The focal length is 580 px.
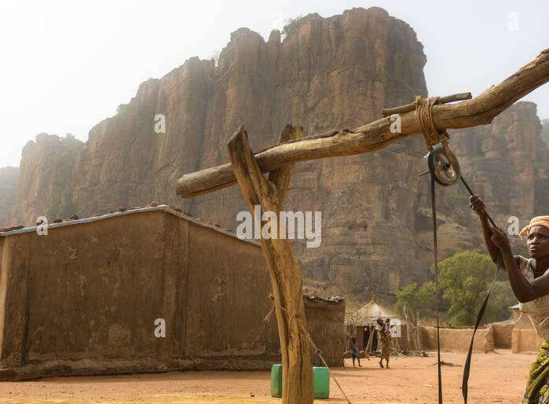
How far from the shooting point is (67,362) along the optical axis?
40.3 ft

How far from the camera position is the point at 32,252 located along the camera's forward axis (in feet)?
40.8

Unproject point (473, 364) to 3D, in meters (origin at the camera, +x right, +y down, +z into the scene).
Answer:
(7.60, 6.19, 21.50)

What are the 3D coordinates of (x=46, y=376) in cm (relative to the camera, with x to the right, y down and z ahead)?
(-483, 369, 1198)

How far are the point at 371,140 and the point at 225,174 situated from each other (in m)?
1.54

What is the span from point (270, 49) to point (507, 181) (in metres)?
34.0

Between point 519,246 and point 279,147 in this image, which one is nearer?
point 279,147

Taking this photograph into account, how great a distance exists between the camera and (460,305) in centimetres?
5013

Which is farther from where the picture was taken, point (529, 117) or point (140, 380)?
point (529, 117)

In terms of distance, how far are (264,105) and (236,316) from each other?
5074 cm

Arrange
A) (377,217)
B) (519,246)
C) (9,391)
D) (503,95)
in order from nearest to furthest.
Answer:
1. (503,95)
2. (9,391)
3. (377,217)
4. (519,246)

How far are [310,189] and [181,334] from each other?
42239 mm

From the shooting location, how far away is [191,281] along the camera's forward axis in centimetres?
1455

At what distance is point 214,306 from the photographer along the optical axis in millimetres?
14900

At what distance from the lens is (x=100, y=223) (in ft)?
43.8

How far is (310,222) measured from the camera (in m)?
55.2

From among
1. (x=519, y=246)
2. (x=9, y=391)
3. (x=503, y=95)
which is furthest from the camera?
(x=519, y=246)

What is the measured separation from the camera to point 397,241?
53.3 meters

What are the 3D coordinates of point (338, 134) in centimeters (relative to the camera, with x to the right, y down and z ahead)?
(48, -50, 446)

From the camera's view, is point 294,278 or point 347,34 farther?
point 347,34

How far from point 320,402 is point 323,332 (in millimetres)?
8826

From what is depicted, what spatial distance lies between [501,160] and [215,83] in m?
37.2

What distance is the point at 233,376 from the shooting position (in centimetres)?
1351
